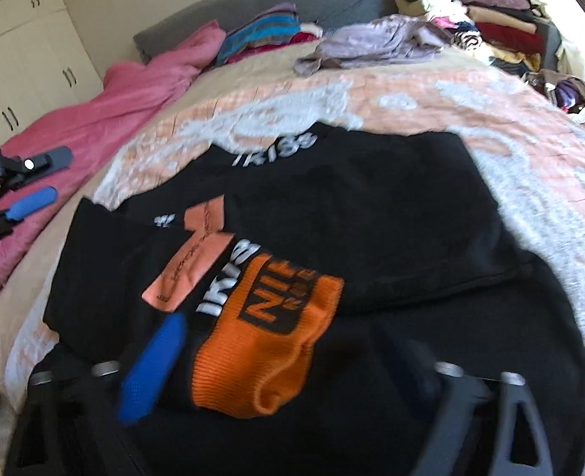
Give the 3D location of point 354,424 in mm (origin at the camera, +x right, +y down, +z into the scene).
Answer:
(28, 81, 89)

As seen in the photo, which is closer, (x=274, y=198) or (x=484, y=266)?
(x=484, y=266)

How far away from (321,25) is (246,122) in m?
1.62

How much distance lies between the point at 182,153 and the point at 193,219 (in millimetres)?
217

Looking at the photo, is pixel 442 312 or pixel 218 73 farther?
pixel 218 73

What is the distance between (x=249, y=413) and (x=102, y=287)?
0.547 feet

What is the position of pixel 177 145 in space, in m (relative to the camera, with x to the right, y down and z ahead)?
(-0.206, -0.169, 0.415)

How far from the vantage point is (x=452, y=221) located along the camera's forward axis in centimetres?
15.1

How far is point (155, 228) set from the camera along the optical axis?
21.2cm

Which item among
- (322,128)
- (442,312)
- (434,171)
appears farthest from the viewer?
(322,128)

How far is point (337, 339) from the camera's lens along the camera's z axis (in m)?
0.12

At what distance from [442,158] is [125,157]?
0.58m

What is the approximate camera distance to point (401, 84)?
377 mm

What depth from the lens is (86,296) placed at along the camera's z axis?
0.17 meters

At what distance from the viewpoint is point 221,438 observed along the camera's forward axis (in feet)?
0.31

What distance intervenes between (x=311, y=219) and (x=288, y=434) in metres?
0.14

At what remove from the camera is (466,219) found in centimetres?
14.7

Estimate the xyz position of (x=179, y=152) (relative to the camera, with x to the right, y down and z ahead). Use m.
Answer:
(-0.188, -0.146, 0.388)

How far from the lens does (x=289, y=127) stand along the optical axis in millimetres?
334

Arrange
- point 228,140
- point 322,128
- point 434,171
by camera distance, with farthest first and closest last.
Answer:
point 228,140
point 322,128
point 434,171

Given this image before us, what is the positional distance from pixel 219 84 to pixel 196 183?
78.3 cm

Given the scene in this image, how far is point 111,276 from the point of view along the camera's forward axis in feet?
0.59

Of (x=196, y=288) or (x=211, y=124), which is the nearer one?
(x=196, y=288)
